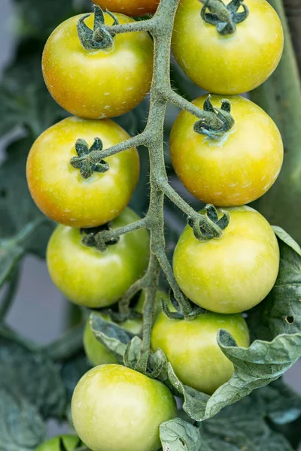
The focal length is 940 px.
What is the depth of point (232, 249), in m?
0.319
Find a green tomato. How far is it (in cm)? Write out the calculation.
Position in the image: (229, 264)
Edge pixels: (183, 292), (275, 235)
Span in the image = √((275 - 183)² + (292 - 235)²) = 108 px
True span ≈ 3.7 cm
Depth = focal length × true span / span in the image = 940 × 3.7 / 108 = 32.2 cm
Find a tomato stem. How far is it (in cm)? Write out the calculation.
Position in the image: (105, 31)
Edge pixels: (77, 34), (153, 22)
Span in the image = √((153 - 77)² + (34 - 22)²) = 77 px
True span ≈ 2.5 cm
Depth = focal length × true span / span in the image = 940 × 2.5 / 77 = 30.5 cm
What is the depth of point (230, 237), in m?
0.321
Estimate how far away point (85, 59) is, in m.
0.318
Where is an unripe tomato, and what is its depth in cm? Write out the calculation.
Position in the image: (68, 179)
Edge pixels: (29, 153), (132, 194)
Span in the image = √((132 - 29)² + (194 - 153)²) = 111 px
True span ≈ 3.9 cm
Depth = focal length × true span / span in the image = 940 × 3.9 / 111 = 33.0 cm
